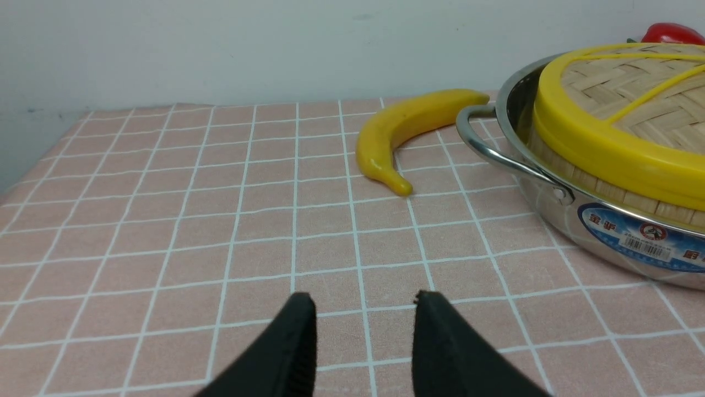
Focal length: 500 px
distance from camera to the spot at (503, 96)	33 centimetres
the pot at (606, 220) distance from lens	27 centimetres
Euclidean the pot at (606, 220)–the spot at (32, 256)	35 centimetres
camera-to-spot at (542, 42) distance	48 centimetres
